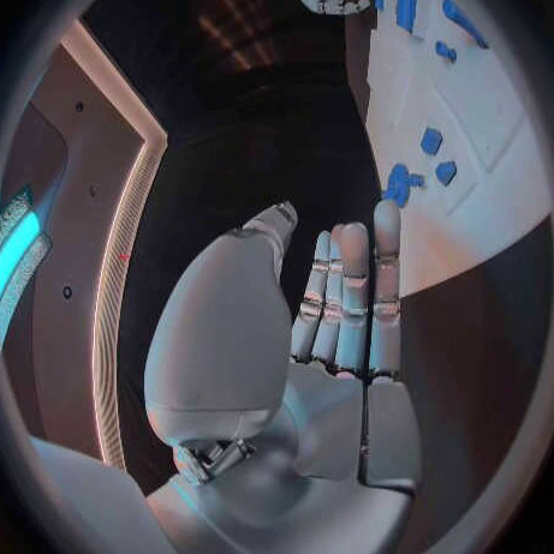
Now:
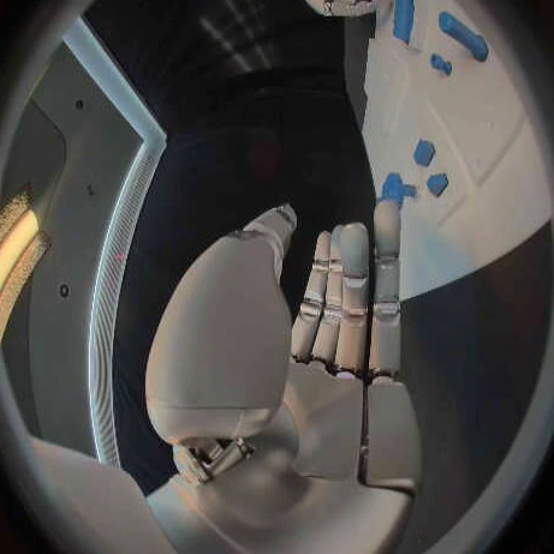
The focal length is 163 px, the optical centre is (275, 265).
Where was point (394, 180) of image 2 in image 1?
[400, 171]
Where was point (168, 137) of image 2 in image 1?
[169, 137]
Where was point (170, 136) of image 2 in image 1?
[171, 136]
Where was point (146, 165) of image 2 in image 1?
[147, 165]
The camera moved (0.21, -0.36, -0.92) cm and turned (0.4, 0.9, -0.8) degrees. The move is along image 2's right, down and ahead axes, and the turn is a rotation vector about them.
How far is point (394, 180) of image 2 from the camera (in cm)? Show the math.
Match in image 1: (400, 171)
Lens distortion: too large to triangulate
Estimated depth ≈ 17.9 cm
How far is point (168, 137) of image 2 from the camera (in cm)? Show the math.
Match in image 1: (169, 137)
Lens distortion: too large to triangulate
Estimated depth ≈ 142.7 cm
